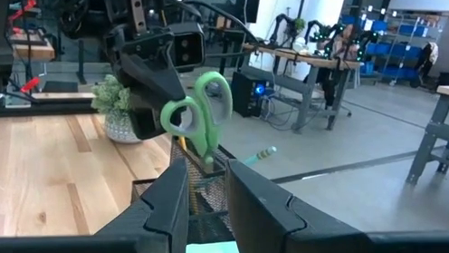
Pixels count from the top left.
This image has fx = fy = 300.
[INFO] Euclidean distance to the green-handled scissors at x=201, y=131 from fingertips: 182 millimeters
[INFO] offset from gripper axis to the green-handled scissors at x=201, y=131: right 4 millimeters, then down 57 millimeters
